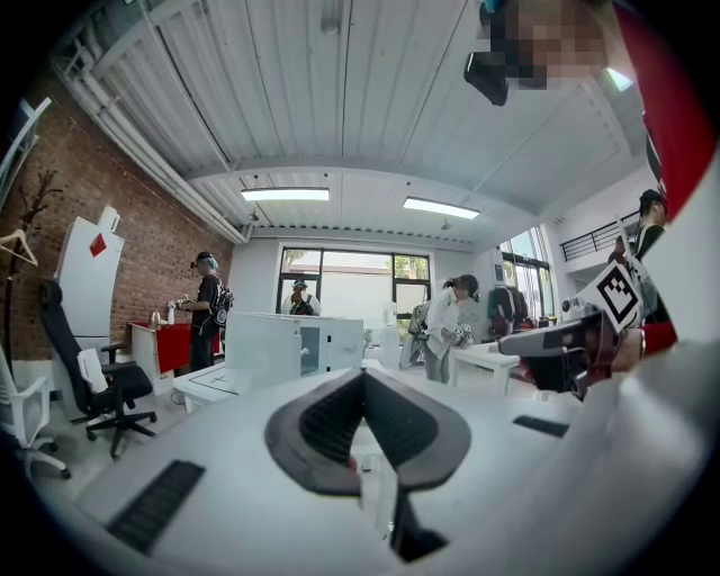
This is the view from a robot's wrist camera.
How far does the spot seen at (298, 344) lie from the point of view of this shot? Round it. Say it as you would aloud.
thirty-one centimetres
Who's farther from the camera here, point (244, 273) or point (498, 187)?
point (244, 273)
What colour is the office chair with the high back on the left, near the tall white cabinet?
Black
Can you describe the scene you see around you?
I see a bright workshop-like room with a white ribbed ceiling, a brick wall on the left and windows at the back. Several people are standing around the room, some at tables or counters, and there are office chairs on the left. A dark gripper is in the foreground, and a black-and-white square marker is on the right.
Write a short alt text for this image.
Wide fisheye view of several people standing and working in a bright room with a brick wall and white tables.
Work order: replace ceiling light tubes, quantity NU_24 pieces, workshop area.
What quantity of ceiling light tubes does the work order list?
NU_24 pieces
